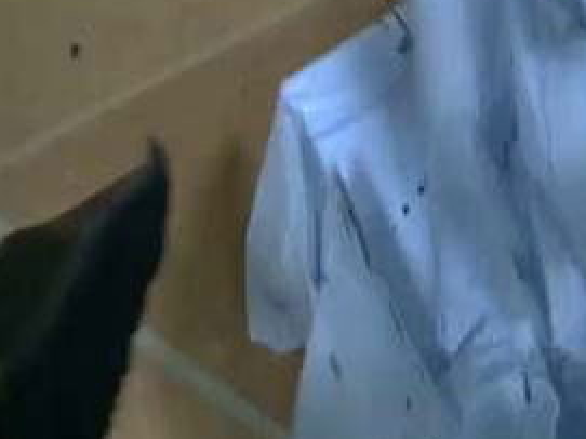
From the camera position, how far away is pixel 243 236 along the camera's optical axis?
0.512ft

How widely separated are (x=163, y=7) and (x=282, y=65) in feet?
0.115

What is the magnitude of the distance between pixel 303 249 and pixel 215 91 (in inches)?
2.04

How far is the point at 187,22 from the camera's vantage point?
0.565ft

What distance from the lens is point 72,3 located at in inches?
7.24

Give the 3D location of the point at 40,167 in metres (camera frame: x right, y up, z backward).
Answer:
(-0.061, 0.010, -0.176)

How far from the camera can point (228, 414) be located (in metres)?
0.149

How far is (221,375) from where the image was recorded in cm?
15.1

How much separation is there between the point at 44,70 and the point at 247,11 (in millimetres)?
54

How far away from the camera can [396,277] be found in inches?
4.83

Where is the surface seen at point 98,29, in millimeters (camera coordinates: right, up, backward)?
(-48, 36, -180)

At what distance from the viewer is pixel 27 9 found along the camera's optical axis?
18.8cm

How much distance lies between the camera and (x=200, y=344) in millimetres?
154

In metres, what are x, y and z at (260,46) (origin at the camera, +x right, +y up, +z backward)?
(-0.007, 0.030, -0.165)

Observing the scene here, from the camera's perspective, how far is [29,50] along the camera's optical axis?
185 mm
